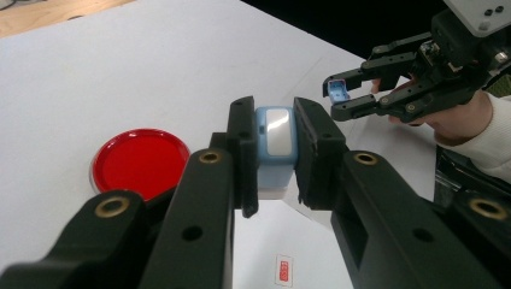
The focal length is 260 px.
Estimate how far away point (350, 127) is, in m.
0.328
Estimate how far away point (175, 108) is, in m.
0.282
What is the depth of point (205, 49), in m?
0.369
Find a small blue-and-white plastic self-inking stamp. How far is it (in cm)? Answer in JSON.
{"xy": [277, 146], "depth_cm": 10.2}
